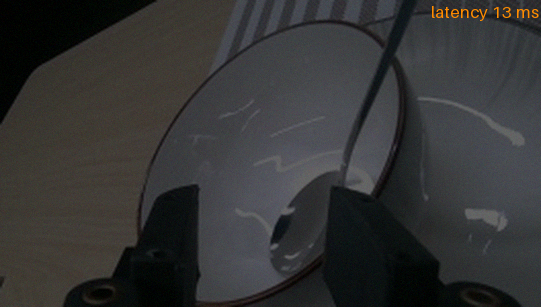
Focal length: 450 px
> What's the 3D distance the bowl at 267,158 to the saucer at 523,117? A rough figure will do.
4 in
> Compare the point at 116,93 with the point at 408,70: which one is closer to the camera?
the point at 408,70
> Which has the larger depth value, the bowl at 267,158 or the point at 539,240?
the bowl at 267,158
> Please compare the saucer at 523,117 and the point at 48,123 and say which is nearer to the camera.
the saucer at 523,117
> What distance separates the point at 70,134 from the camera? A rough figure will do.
19 in
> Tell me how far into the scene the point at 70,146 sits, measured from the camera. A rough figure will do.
18 in
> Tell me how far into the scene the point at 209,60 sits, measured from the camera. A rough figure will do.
15 in
